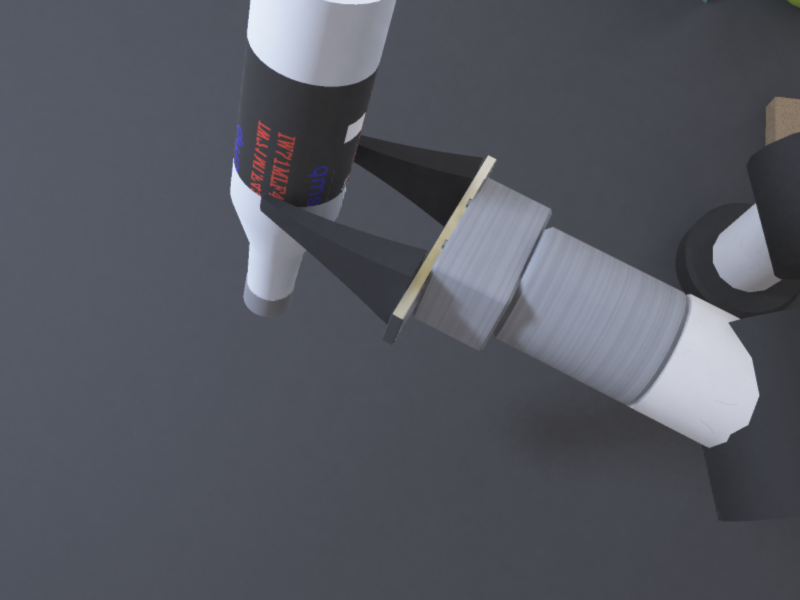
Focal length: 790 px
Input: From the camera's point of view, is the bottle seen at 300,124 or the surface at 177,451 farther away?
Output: The surface at 177,451
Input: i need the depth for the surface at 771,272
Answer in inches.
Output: 25.7 inches
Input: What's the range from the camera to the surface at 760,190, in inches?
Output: 23.4 inches
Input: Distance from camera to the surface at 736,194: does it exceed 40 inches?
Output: No
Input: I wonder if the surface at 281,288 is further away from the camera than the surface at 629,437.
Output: No
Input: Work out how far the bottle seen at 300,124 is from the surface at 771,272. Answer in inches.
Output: 18.3 inches
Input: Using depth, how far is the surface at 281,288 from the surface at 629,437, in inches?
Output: 15.1 inches
